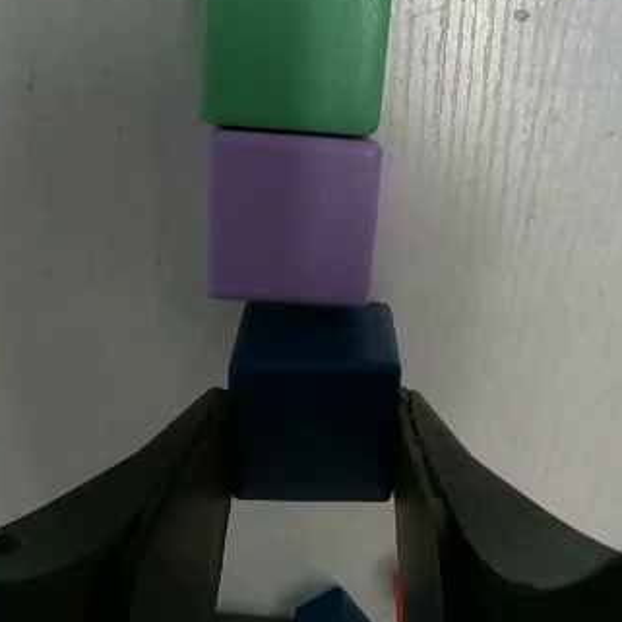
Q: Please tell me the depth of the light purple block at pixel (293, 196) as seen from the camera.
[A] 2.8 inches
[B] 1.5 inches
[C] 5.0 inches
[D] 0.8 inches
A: [C] 5.0 inches
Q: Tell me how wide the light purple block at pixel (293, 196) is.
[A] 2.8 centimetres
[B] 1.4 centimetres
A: [A] 2.8 centimetres
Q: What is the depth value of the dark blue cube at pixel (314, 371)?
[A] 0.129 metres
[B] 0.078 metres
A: [A] 0.129 metres
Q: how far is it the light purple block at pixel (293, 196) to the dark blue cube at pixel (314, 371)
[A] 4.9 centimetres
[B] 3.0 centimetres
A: [B] 3.0 centimetres
